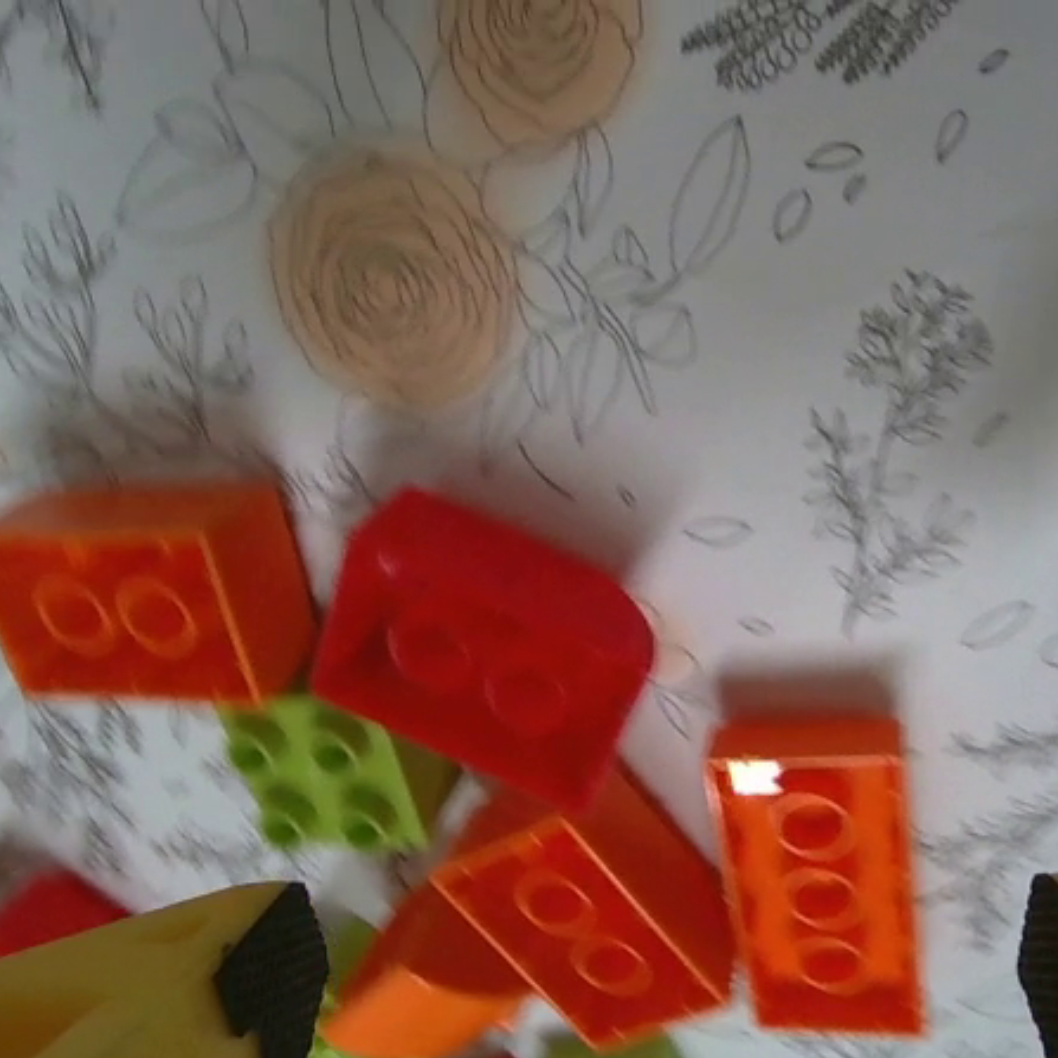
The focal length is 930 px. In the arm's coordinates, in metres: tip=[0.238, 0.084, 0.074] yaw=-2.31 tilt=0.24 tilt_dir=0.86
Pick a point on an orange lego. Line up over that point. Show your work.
Orange lego: at (600, 900)
Going straight down, the gripper lands at: (760, 621)
Error right in the image ~ -0.023 m
Error up in the image ~ -0.045 m
Image right, in the arm's axes = (cos(yaw), sin(yaw)) = (cos(-2.31), sin(-2.31)) = (-0.674, -0.739)
Image up, in the arm's axes = (-sin(yaw), cos(yaw)) = (0.739, -0.674)
Move = error right * image right + error up * image up = -0.023 * (-0.674, -0.739) + (-0.045) * (0.739, -0.674) = (-0.018, 0.047) m
Goal = tip + move = (0.238, 0.084) + (-0.018, 0.047) = (0.220, 0.131) m
Length of the move = sqrt((-0.018)**2 + 0.047**2) = 0.050 m
Already lined up (within 0.02 m)? 0.050 >= 0.02, so no
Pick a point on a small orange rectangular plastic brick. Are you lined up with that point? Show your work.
Small orange rectangular plastic brick: at (805, 791)
Going straight down, the gripper lands at: (760, 621)
Error right in the image ~ 0.010 m
Error up in the image ~ -0.024 m
Image right, in the arm's axes = (cos(yaw), sin(yaw)) = (cos(-2.31), sin(-2.31)) = (-0.674, -0.739)
Image up, in the arm's axes = (-sin(yaw), cos(yaw)) = (0.739, -0.674)
Move = error right * image right + error up * image up = 0.010 * (-0.674, -0.739) + (-0.024) * (0.739, -0.674) = (-0.024, 0.009) m
Goal = tip + move = (0.238, 0.084) + (-0.024, 0.009) = (0.214, 0.093) m
Length of the move = sqrt((-0.024)**2 + 0.009**2) = 0.026 m
Lined up (within 0.02 m)? 0.026 >= 0.02, so no
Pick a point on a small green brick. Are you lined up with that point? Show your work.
Small green brick: at (332, 779)
Going straight down, the gripper lands at: (760, 621)
Error right in the image ~ -0.068 m
Error up in the image ~ -0.026 m
Image right, in the arm's axes = (cos(yaw), sin(yaw)) = (cos(-2.31), sin(-2.31)) = (-0.674, -0.739)
Image up, in the arm's axes = (-sin(yaw), cos(yaw)) = (0.739, -0.674)
Move = error right * image right + error up * image up = -0.068 * (-0.674, -0.739) + (-0.026) * (0.739, -0.674) = (0.027, 0.068) m
Goal = tip + move = (0.238, 0.084) + (0.027, 0.068) = (0.265, 0.152) m
Length of the move = sqrt(0.027**2 + 0.068**2) = 0.073 m
Lined up (within 0.02 m)? 0.073 >= 0.02, so no
